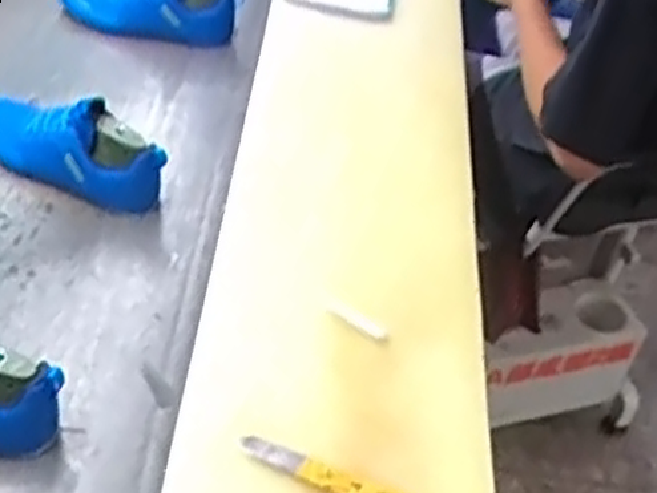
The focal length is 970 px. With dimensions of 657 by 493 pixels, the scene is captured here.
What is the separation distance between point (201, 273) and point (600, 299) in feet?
3.353

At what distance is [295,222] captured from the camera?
40.06 inches

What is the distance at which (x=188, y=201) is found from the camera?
1119 millimetres

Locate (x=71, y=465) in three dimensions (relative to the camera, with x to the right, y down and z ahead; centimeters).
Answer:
(-22.3, 19.0, 86.0)

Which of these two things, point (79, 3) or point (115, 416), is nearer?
point (115, 416)

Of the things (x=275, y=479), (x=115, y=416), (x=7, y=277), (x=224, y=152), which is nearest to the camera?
(x=275, y=479)

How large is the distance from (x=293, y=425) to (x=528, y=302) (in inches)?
29.17

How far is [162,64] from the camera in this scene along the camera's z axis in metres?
1.359

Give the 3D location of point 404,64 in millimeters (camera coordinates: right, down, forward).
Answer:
(101, -241, 1278)

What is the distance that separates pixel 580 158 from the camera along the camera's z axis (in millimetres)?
1132

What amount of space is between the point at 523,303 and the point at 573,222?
150 mm

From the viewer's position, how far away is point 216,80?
4.452 ft

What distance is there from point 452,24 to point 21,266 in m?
0.734

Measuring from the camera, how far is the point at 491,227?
141.9cm

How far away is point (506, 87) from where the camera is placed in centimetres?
123.5

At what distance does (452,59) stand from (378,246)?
0.413 meters

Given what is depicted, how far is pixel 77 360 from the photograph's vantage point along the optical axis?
0.935m

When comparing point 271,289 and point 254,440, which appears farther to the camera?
point 271,289

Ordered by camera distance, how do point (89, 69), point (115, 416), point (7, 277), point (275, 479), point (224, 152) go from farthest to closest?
point (89, 69) > point (224, 152) > point (7, 277) > point (115, 416) > point (275, 479)

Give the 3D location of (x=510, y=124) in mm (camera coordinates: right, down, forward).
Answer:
(240, -162, 1271)

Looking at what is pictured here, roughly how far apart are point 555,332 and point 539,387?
0.281 m

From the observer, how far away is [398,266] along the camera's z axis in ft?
3.201
